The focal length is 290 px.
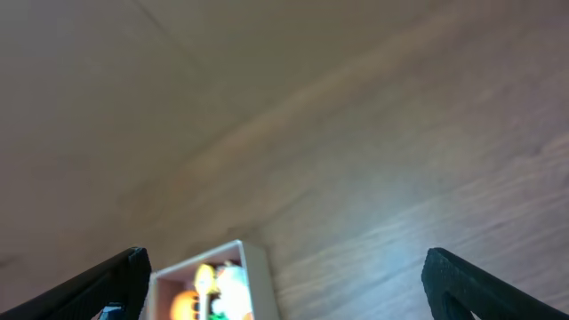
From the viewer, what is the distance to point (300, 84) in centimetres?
67.6

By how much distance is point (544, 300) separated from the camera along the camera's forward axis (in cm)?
34.6

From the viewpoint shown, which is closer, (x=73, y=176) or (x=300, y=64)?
(x=300, y=64)

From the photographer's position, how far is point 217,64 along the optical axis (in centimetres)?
57.3

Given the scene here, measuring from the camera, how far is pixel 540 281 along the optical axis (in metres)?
0.35

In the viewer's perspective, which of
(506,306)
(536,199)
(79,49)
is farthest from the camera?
(79,49)

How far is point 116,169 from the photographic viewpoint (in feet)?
2.32

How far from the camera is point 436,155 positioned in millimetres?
478

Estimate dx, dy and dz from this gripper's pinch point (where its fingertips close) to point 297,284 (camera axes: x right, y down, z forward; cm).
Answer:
(2.6, 17.6, 38.7)

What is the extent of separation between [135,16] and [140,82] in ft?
0.42

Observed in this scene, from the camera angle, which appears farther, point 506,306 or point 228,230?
point 228,230

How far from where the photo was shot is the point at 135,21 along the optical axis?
46.5cm

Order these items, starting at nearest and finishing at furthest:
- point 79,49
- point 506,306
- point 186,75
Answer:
point 506,306, point 79,49, point 186,75

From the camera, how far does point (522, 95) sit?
0.46m

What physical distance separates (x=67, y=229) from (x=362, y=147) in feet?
2.80

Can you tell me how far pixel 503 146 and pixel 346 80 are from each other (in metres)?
0.32

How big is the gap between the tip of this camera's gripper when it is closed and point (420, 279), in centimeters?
39.7

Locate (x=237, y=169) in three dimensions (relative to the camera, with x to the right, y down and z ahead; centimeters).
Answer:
(-10.0, 2.4, 65.6)

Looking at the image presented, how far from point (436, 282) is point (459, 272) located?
0.01 m

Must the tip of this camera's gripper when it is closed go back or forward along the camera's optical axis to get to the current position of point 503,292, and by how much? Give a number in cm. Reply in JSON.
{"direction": "back", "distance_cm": 3.1}

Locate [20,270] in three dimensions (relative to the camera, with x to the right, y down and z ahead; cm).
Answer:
(-78.1, 33.4, 85.3)

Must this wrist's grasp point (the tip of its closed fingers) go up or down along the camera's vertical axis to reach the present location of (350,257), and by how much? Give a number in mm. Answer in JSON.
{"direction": "down", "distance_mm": 124}

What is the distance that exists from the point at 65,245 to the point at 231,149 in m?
0.58

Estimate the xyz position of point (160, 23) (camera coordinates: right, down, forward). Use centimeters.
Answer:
(-20.3, -22.6, 47.9)

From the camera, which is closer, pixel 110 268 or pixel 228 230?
pixel 110 268

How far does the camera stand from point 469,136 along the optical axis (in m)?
0.47

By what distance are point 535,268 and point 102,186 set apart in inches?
34.21
